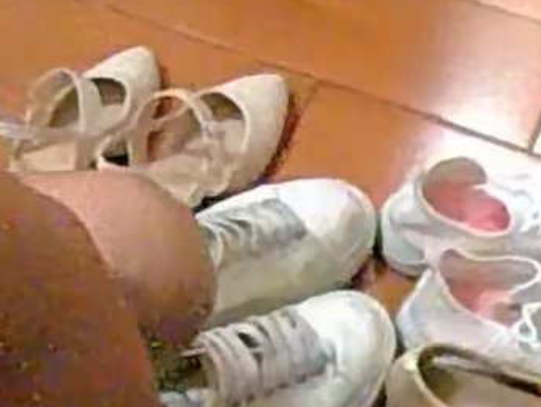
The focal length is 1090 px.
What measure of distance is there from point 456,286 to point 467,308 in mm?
19

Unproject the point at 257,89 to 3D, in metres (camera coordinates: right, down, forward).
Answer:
(-0.010, -0.097, 0.940)

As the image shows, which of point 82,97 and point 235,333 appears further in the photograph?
point 82,97

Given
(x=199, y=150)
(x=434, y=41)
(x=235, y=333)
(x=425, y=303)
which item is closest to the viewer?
(x=235, y=333)

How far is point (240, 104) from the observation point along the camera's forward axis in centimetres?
93.1

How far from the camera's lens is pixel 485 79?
3.470ft

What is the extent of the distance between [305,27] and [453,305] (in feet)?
1.29

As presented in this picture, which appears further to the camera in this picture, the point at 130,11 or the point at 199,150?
the point at 130,11

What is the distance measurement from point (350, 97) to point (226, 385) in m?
0.34

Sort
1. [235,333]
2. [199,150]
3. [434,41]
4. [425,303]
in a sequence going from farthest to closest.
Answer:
[434,41] → [199,150] → [425,303] → [235,333]

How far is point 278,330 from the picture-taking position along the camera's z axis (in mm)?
773

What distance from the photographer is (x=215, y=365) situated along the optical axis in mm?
725

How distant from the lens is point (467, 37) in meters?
1.08

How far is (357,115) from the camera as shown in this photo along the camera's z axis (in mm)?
955

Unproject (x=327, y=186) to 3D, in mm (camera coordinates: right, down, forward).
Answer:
(46, -13, 877)

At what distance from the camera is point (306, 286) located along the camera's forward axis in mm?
812

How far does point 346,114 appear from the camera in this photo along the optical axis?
958 mm

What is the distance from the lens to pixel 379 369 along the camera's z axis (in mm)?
785

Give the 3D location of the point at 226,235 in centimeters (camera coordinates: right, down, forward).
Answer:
(-3.1, 2.3, 78.1)

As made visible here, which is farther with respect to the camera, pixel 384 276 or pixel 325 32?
pixel 325 32

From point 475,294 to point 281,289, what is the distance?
0.15 m

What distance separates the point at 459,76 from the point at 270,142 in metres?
0.25

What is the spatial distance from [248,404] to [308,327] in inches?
3.50
